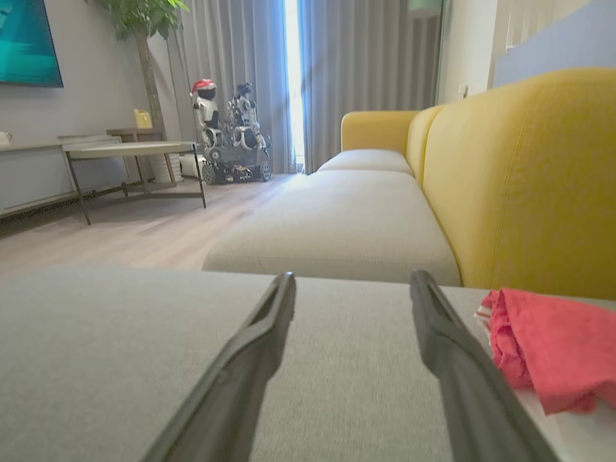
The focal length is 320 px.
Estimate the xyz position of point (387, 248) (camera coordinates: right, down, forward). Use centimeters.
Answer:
(16.7, 3.5, 64.5)

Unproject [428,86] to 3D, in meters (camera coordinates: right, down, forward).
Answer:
(1.296, -1.554, 3.380)

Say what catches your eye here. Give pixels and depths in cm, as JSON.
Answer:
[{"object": "garment", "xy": [611, 359], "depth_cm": 16.9}, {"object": "yellow backrest", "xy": [554, 174], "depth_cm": 44.8}, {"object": "side table", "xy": [130, 151], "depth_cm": 208.4}]

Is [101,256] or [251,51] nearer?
[101,256]

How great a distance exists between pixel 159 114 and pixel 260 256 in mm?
3256

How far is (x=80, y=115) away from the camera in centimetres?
279.5

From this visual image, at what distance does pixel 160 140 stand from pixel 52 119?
31.71 inches

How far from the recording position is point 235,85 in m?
3.820

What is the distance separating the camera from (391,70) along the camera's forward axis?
3423 millimetres

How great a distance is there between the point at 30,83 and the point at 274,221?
2.599 metres

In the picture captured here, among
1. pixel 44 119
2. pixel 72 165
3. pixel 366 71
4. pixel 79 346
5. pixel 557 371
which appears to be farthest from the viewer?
pixel 366 71

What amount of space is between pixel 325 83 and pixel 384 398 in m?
3.807

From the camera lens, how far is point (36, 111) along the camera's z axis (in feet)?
8.095

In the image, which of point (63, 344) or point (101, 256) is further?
point (101, 256)

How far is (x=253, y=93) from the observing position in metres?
3.705

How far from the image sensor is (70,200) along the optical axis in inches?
109.05

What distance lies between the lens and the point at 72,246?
5.915 feet

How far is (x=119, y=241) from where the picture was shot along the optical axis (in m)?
1.848
